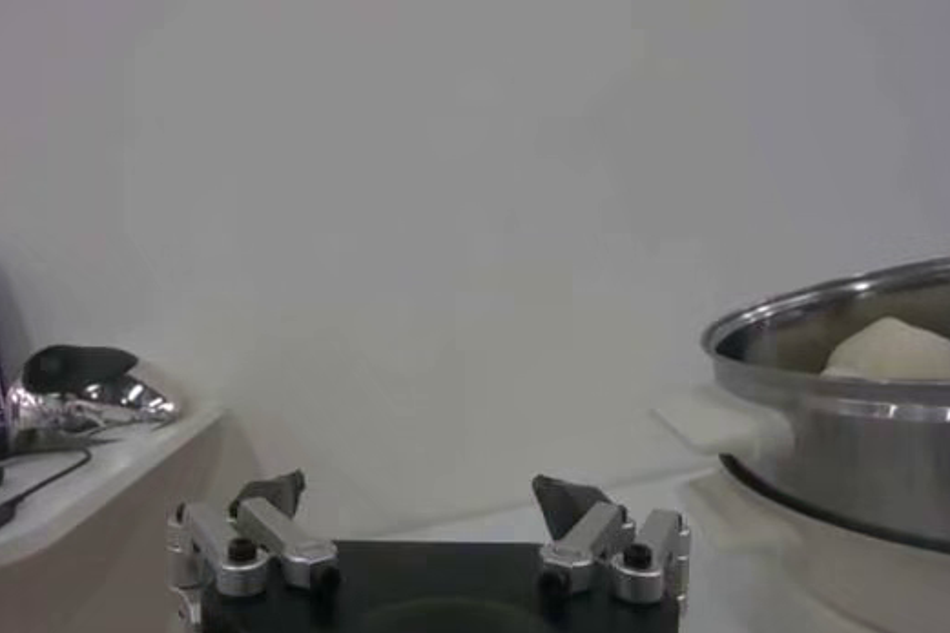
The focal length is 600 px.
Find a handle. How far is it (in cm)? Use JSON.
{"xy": [722, 425], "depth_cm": 31.1}
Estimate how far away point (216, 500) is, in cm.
74.5
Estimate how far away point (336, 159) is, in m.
0.669
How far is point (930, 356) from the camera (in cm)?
38.0
